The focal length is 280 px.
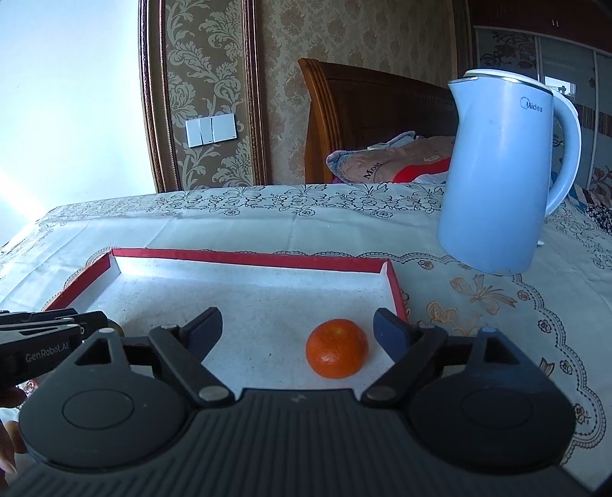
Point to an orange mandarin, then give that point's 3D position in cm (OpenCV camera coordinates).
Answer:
[337, 348], at (2.6, 6.9, 17.6)

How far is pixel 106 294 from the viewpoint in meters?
0.268

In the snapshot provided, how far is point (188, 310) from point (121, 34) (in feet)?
2.810

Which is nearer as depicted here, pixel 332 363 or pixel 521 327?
pixel 332 363

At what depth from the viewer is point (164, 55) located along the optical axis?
65.1 centimetres

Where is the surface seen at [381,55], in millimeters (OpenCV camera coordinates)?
(471, -1054, 1311)

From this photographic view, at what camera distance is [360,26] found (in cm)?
114.5

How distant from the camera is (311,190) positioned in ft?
1.757

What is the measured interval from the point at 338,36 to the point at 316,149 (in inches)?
24.06

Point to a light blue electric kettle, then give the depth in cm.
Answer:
(501,172), 24.4 cm

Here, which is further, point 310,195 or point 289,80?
point 289,80

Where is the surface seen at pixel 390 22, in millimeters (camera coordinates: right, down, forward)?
(559, -1318, 1271)

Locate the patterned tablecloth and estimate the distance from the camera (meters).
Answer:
[267,226], 0.405 meters

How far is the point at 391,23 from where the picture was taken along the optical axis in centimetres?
127.8

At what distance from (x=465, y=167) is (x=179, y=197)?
1.670 ft

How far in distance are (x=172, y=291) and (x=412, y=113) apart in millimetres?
1677

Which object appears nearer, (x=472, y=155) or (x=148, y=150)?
(x=472, y=155)

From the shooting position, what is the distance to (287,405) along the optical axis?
0.174 feet

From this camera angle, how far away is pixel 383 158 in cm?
101.0

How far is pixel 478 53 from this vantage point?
7.557ft
